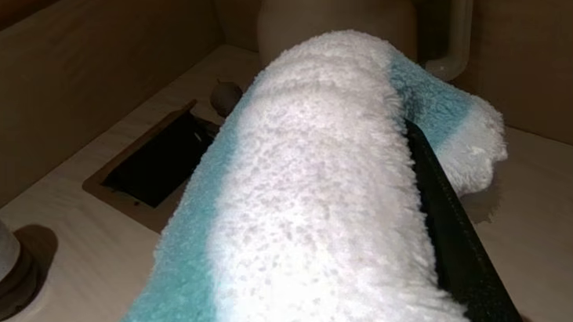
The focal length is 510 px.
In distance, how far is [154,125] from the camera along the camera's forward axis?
0.531m

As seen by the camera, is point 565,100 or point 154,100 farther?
point 154,100

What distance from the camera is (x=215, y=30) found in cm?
67.7

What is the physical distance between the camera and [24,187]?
532 millimetres

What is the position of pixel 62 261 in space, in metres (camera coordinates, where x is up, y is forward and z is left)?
(-0.087, 0.458, 0.194)

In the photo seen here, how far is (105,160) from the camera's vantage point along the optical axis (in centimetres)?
55.0

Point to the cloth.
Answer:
[305, 214]

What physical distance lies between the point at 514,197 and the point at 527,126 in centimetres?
8.8

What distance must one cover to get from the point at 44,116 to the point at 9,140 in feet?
0.129

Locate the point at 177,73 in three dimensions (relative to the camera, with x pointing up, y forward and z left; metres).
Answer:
(0.111, 0.649, 0.136)

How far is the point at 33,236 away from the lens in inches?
19.10

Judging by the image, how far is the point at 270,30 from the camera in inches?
16.18

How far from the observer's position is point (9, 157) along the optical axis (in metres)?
0.507

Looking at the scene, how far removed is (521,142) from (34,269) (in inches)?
17.63

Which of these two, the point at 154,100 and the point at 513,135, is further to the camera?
the point at 154,100

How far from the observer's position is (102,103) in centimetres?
57.4

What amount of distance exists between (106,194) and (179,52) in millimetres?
218
